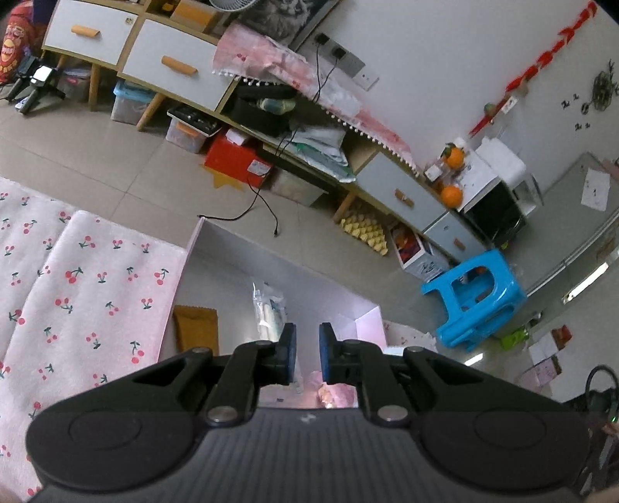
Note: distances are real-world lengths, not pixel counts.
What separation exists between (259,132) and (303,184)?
0.280 meters

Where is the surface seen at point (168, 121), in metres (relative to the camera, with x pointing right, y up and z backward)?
(-0.495, 0.509, -0.858)

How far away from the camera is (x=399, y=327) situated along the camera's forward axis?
0.445 m

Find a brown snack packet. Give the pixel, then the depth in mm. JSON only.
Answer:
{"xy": [195, 329], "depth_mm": 225}

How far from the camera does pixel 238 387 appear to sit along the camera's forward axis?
70 millimetres

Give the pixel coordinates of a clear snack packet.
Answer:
(267,310)

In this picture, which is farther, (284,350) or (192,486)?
(284,350)

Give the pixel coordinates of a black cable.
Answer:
(257, 193)

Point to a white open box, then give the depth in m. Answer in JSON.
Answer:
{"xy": [269, 255], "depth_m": 0.294}

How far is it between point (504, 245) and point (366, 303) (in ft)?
4.656

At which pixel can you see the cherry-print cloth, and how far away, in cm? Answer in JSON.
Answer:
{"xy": [89, 279], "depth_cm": 19.2}

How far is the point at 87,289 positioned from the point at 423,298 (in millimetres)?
1396

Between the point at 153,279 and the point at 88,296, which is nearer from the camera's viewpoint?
the point at 88,296

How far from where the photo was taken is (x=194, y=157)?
2.960 feet

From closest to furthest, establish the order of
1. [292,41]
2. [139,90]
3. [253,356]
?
[253,356]
[139,90]
[292,41]

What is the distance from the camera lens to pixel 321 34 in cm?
79.8

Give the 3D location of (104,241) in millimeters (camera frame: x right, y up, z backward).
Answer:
(-187, 20, -218)

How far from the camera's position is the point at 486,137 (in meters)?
1.114

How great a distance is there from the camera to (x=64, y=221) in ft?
0.649

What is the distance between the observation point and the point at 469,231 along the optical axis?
1.253 meters

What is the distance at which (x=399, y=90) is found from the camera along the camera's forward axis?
100.8 cm

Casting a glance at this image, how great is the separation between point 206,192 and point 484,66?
1.297 metres

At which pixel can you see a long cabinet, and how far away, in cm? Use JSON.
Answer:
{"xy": [170, 66], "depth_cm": 62.5}
